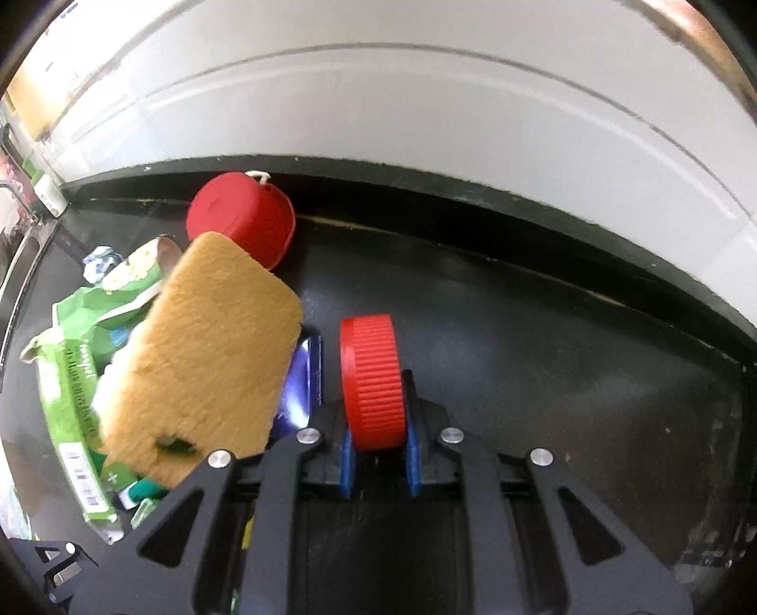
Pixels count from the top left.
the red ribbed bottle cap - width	1.8 centimetres
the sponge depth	9.3 centimetres
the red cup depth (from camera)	13.6 centimetres
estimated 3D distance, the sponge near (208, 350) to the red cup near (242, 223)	7.5 centimetres
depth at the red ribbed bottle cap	8.4 centimetres
